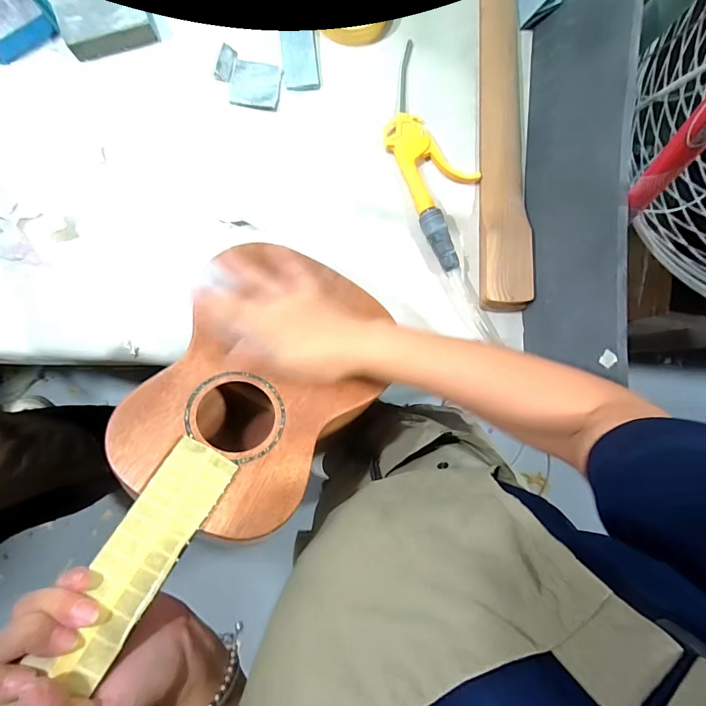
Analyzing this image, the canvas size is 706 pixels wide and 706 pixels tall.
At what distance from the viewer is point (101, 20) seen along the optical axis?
45.0 cm

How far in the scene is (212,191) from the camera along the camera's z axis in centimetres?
46.4

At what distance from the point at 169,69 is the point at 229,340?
380mm

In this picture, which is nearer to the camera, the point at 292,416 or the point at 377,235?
the point at 292,416

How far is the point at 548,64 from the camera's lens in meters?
0.471

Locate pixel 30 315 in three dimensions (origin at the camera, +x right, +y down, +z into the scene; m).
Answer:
(-0.369, -0.043, 0.445)

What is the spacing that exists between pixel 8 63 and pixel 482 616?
2.316ft

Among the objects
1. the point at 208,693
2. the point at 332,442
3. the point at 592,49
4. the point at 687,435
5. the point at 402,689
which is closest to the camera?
the point at 402,689

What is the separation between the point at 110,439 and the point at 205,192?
317 mm

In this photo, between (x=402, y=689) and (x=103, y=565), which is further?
(x=103, y=565)

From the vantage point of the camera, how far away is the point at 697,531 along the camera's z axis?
0.579 feet

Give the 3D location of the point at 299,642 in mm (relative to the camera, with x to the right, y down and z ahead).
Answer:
(-27, 143, 192)

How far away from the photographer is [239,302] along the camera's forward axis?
1.118ft

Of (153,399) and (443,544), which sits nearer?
(443,544)

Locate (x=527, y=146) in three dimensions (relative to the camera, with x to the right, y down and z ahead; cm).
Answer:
(22.1, -26.1, 49.1)

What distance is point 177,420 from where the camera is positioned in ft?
0.949

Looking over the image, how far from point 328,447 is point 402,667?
1029mm

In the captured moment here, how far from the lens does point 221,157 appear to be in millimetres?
466

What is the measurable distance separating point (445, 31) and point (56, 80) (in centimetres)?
48.0

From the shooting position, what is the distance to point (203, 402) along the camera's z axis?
1.207 ft

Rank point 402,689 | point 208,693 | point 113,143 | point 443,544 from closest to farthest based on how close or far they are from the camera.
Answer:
point 402,689 < point 443,544 < point 208,693 < point 113,143

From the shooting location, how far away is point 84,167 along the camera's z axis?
455 mm

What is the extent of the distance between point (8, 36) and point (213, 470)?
1.820 ft
